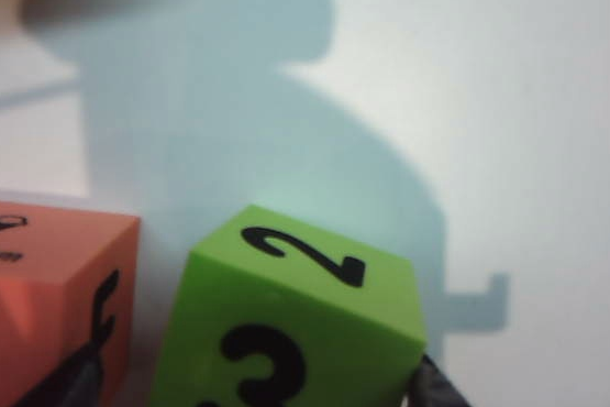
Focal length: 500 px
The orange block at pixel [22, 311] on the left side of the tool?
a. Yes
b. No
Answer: a
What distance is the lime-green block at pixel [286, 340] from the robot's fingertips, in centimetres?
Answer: 0.8 cm
